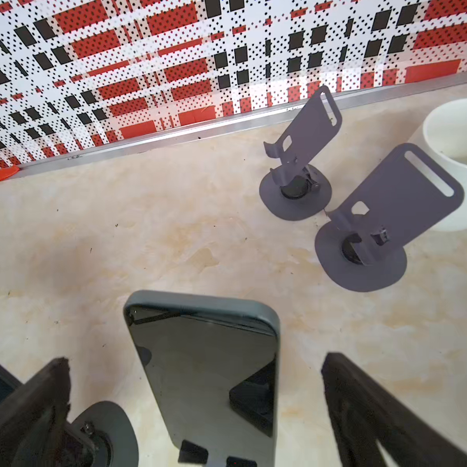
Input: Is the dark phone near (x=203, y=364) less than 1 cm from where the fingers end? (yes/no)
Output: No
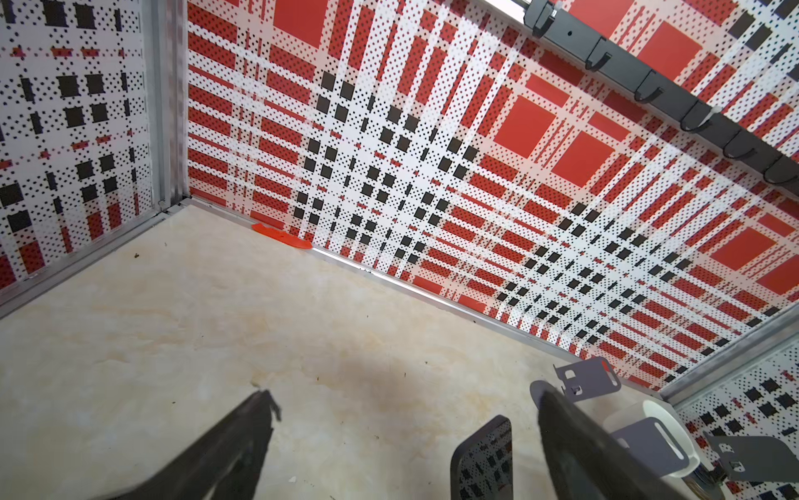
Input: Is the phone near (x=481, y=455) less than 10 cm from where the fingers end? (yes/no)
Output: No
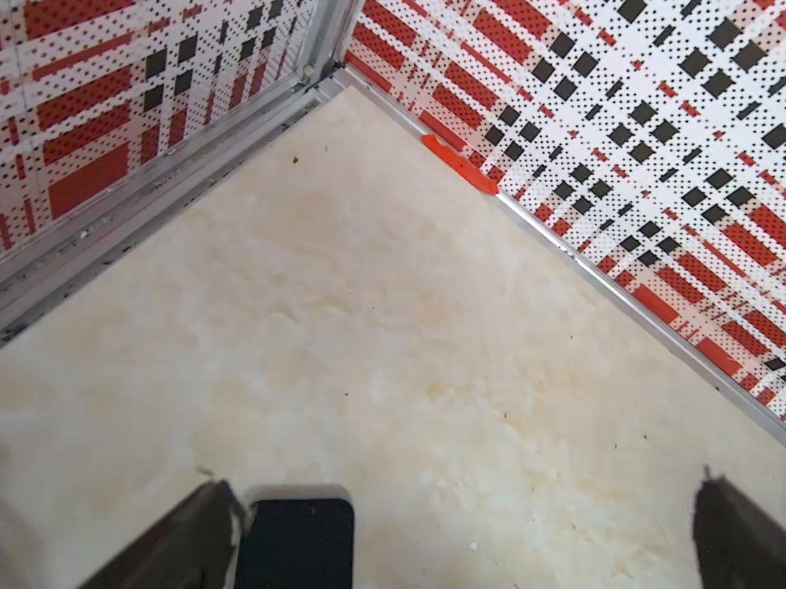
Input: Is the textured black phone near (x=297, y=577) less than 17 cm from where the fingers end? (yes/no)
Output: No
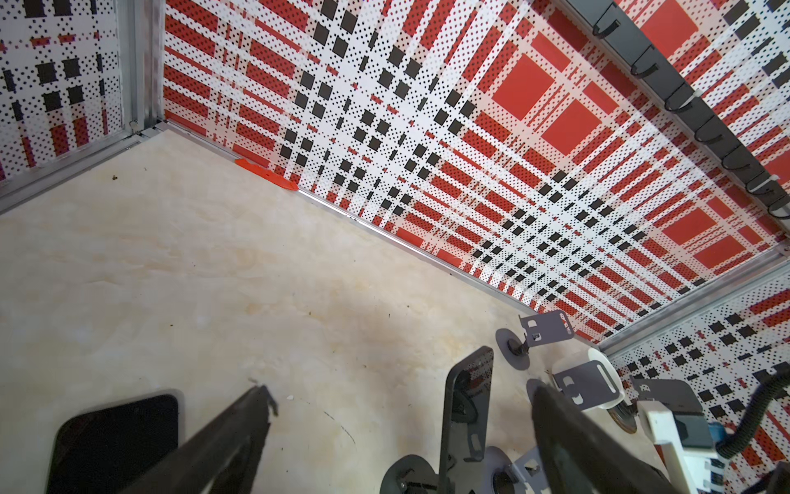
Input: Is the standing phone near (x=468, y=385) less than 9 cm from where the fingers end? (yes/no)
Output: No
